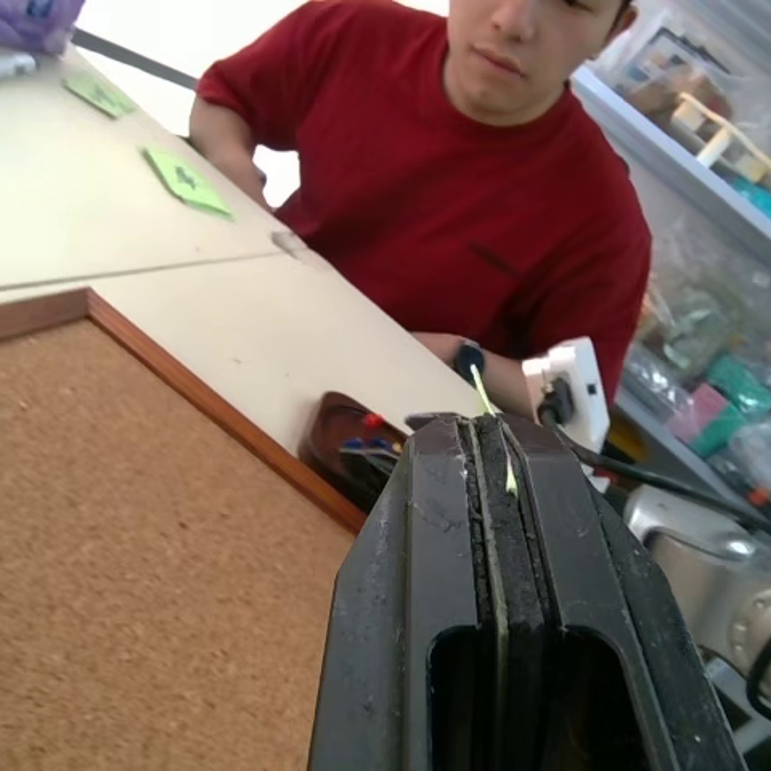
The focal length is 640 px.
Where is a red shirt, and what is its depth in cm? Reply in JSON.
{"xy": [487, 233], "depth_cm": 76.4}
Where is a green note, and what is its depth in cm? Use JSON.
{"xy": [180, 177], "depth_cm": 57.2}
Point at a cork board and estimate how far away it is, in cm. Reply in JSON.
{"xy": [119, 577], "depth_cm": 21.0}
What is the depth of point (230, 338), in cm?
41.4
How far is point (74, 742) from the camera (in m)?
0.16
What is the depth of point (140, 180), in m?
0.52
